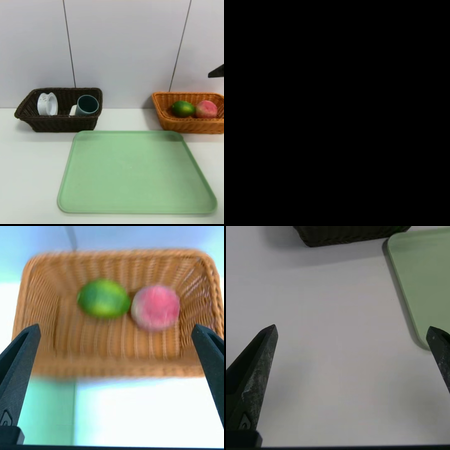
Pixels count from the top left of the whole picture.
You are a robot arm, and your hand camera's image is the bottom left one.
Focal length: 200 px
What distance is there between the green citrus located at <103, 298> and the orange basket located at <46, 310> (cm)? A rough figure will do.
The distance is about 11 centimeters.
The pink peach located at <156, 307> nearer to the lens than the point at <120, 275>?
Yep.
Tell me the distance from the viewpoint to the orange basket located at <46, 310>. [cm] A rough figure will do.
About 35 centimeters from the camera.
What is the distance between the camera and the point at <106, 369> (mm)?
274 millimeters.
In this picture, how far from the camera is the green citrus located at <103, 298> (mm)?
The depth is 311 millimeters.
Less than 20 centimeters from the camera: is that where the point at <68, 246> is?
Nope.
